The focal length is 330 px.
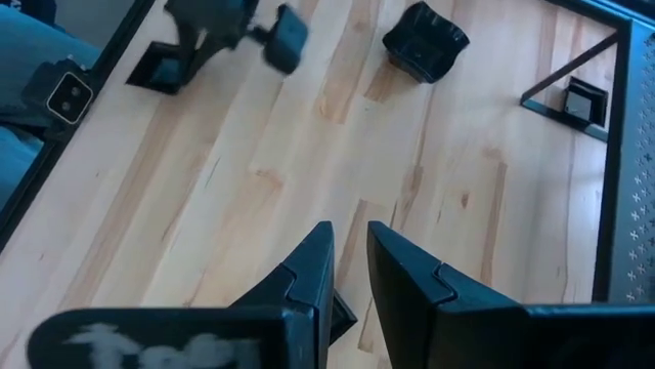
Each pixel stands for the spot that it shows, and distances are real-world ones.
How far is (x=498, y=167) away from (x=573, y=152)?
0.404 ft

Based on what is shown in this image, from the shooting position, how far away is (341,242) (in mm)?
374

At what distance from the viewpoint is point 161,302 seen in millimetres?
329

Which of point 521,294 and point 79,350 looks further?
point 521,294

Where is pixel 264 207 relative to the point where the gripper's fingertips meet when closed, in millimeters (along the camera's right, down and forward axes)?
(-79, 9, 261)

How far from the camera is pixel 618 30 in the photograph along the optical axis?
33.1 cm

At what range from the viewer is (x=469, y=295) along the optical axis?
6.1 centimetres

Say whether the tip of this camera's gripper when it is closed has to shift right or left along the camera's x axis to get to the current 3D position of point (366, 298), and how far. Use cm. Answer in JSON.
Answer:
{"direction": "right", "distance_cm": 3.4}

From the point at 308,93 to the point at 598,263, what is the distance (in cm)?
33.1

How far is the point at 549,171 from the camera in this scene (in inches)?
17.40

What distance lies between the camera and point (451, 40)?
42.1cm

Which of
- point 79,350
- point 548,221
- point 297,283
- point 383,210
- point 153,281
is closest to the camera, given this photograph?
point 79,350

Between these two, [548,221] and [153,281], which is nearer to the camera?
[153,281]

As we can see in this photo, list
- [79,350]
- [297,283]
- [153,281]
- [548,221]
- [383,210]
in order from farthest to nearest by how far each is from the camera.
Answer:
1. [548,221]
2. [383,210]
3. [153,281]
4. [297,283]
5. [79,350]

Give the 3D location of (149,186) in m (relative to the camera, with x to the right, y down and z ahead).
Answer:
(-0.189, 0.003, 0.356)

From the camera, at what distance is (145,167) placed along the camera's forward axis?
0.360m

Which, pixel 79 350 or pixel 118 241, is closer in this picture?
pixel 79 350

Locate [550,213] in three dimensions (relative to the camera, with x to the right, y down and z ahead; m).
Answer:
(0.289, 0.040, 0.426)

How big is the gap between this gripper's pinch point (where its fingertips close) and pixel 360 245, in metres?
0.274

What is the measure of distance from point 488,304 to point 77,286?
38.6 centimetres

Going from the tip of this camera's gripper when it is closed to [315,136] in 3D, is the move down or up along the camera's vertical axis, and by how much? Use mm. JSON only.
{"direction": "up", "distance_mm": 74}

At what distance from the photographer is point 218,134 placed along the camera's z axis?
382 millimetres

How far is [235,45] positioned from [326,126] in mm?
137

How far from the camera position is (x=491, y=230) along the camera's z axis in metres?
0.407

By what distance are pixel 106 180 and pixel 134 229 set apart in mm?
61

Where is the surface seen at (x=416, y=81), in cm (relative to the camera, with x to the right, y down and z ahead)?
(12.0, -13.5, 44.5)

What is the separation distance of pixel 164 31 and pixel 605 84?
628mm
